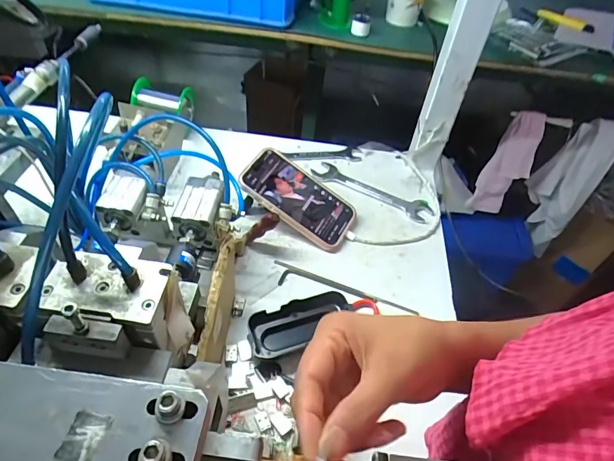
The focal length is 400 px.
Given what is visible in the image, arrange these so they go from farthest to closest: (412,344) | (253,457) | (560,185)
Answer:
(560,185) > (412,344) > (253,457)

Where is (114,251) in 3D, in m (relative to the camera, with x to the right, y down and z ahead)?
(-0.108, 0.012, 0.227)

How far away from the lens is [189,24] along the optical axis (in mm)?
602

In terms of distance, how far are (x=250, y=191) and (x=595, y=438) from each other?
0.399 meters

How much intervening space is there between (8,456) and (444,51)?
1.843 ft

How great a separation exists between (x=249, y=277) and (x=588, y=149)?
79.3 centimetres

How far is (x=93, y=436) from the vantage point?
168mm

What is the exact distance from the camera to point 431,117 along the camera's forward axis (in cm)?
56.0

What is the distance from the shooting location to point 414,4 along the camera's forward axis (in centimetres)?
62.4

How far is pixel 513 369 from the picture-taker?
23.5cm

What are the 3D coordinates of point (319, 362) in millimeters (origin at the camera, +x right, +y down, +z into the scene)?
(7, 74, 225)

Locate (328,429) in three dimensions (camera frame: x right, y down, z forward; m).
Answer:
(0.011, 0.100, 0.204)

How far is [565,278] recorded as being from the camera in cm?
108.5

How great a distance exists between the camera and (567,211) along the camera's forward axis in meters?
0.918

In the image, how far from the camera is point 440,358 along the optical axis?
0.789ft

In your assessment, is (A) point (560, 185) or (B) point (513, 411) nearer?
(B) point (513, 411)

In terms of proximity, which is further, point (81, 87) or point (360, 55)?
point (81, 87)

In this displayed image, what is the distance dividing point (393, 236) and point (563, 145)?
0.598 metres

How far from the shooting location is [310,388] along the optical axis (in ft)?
0.709

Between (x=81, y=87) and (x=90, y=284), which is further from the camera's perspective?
(x=81, y=87)

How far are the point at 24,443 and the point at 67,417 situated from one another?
0.016 meters

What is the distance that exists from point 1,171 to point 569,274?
48.16 inches

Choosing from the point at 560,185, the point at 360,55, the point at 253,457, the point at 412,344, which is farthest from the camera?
the point at 560,185
